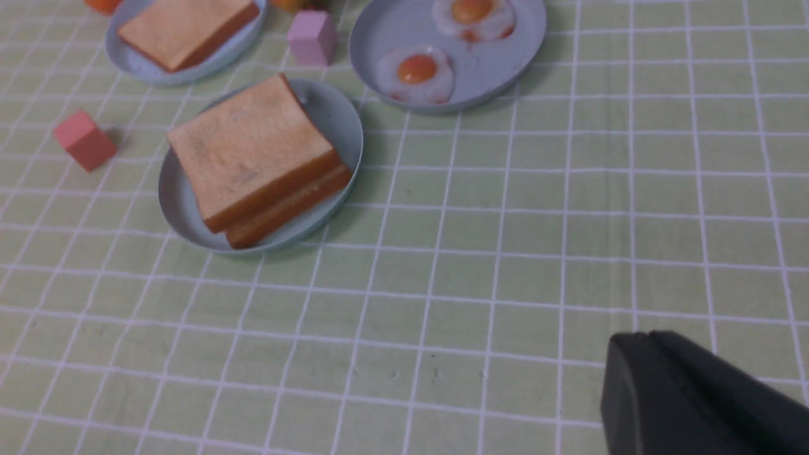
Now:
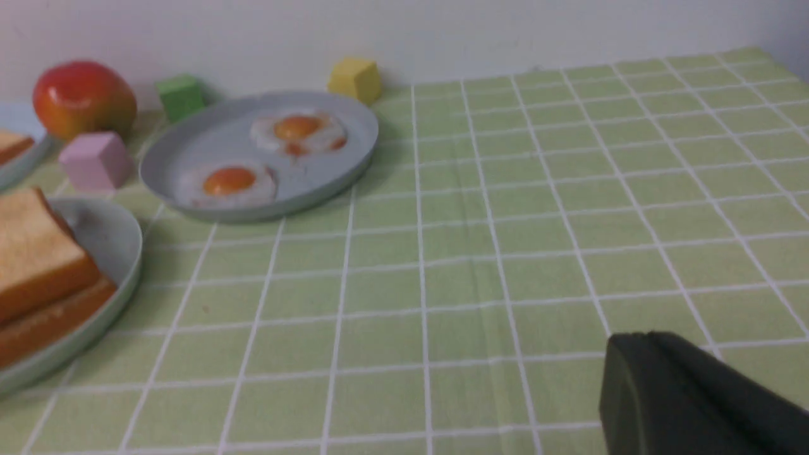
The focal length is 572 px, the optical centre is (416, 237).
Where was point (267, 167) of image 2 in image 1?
[446, 55]
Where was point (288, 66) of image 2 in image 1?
out of view
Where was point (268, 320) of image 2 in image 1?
[452, 206]
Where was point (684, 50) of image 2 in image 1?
out of view
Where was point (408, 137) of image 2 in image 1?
[569, 29]
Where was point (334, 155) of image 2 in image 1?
[502, 44]
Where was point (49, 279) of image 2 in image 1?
[311, 167]
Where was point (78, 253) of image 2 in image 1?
[327, 145]
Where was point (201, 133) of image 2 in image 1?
[387, 11]
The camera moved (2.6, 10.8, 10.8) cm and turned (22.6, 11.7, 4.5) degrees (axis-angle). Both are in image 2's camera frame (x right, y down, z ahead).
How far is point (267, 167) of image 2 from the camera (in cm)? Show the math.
Same point in image 1: (446, 55)
Lens distortion: small
Without the rotation = (446, 55) rotated by (-22.6, -11.7, -4.5) degrees = (323, 289)
Parallax in y = 289 - 167 = 122 px
Pixels from centre = 289 - 237 = 52 px
Depth = (focal length × move down - pixels from centre × move ahead) / parallax = (572 × 10.8 - 52 × 10.8) / 122 = (6177.6 - 561.6) / 122 = 5616 / 122 = 46.0 cm
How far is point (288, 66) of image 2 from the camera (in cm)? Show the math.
Same point in image 1: out of view, so can't triangulate
Depth by eye ≈ 55.4 cm
